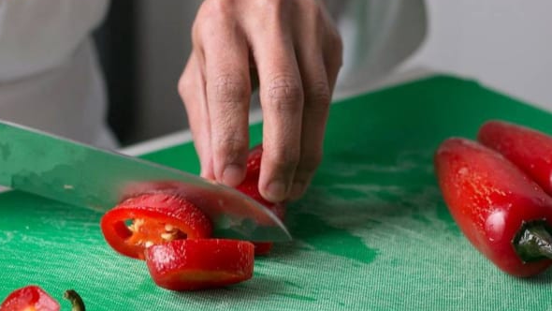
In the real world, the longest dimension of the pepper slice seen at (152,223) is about 0.058 m.
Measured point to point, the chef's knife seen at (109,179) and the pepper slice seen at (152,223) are 0.036 m apart.
